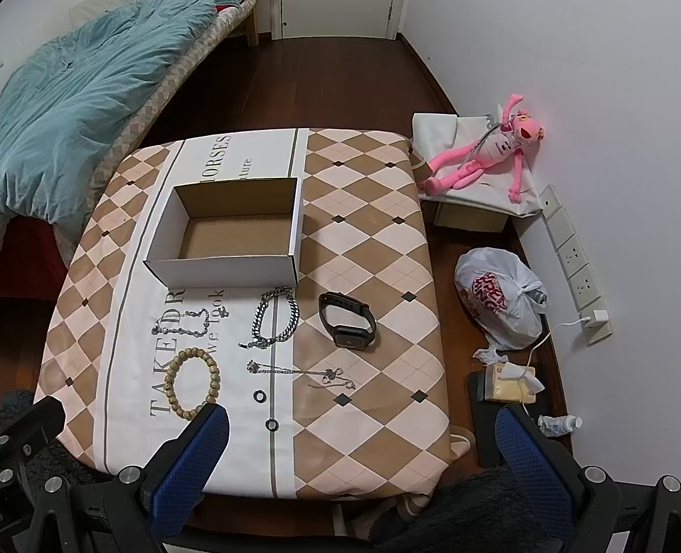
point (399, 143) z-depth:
54 centimeters
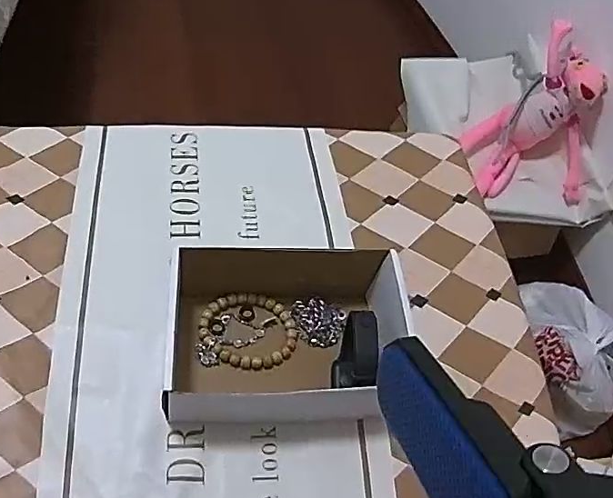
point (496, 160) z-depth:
102 centimeters
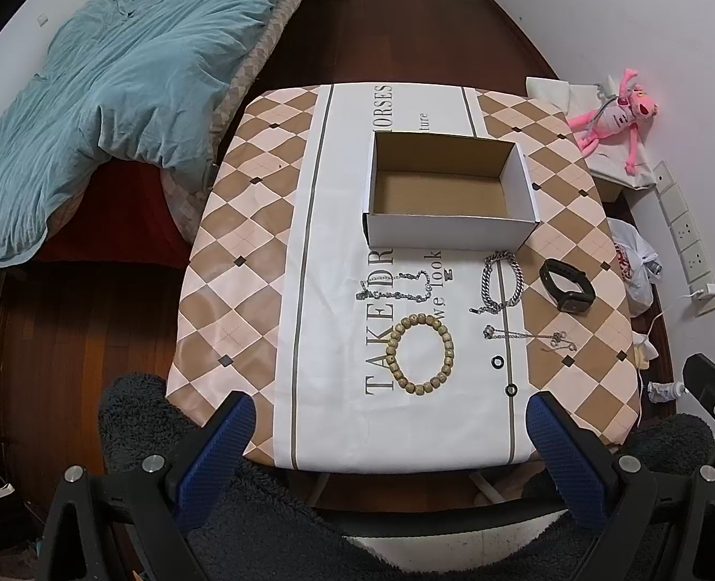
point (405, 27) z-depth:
135 centimeters
